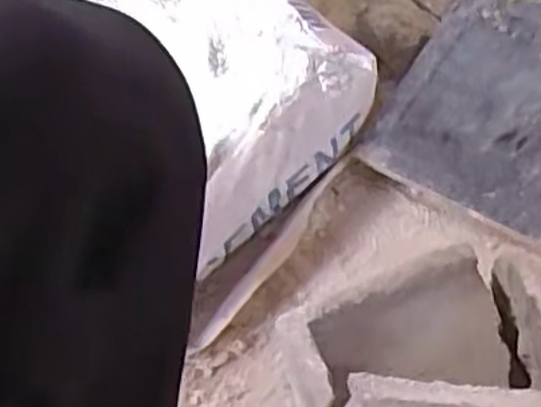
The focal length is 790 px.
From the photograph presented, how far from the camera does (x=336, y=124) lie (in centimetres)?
76.5

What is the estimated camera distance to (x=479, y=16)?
2.666ft

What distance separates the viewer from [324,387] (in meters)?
0.58

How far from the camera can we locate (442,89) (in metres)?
0.80

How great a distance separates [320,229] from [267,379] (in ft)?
0.53

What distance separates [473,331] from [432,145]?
21.4 centimetres

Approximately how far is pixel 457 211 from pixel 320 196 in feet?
0.46

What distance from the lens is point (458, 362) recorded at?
0.62 m

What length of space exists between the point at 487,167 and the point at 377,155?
0.11 meters

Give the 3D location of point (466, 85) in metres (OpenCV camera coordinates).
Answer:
(0.202, -0.122, 0.792)

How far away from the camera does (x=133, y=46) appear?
0.31 meters

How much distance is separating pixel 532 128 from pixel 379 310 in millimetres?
268

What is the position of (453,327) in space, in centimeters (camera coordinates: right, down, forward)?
(14.6, 9.9, 62.5)

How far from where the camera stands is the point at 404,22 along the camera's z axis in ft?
2.92

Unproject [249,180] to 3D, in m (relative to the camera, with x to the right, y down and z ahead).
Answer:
(-0.017, -0.020, 0.702)

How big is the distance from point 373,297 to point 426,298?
0.144 feet

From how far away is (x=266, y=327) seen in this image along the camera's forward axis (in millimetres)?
734

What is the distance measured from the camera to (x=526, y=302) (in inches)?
23.80

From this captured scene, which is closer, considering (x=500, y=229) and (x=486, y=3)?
(x=500, y=229)
